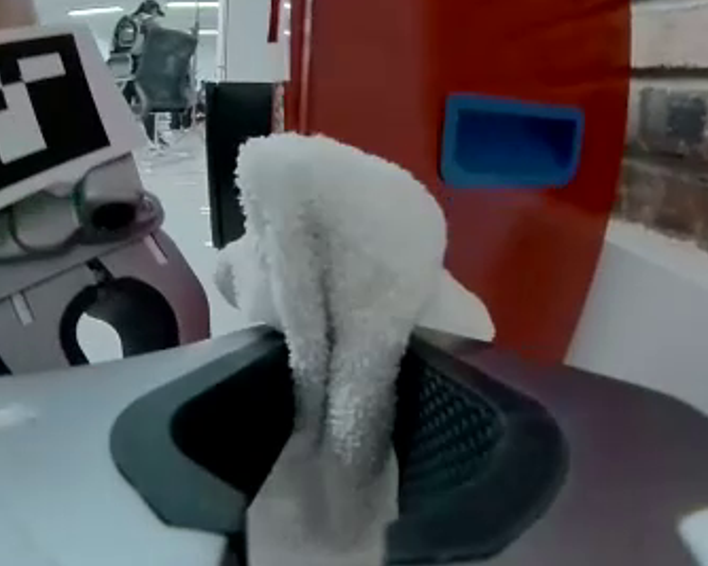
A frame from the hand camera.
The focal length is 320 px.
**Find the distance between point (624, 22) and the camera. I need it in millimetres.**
Close to 102 millimetres.

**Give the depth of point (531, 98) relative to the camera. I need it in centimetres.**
Roughly 11.0 centimetres from the viewpoint.

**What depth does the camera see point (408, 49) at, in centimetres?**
9.1 centimetres.

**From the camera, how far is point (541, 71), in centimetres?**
About 10.6 centimetres from the camera.

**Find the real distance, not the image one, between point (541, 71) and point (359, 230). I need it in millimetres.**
Approximately 112 millimetres.

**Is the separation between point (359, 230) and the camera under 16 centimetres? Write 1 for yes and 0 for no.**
1

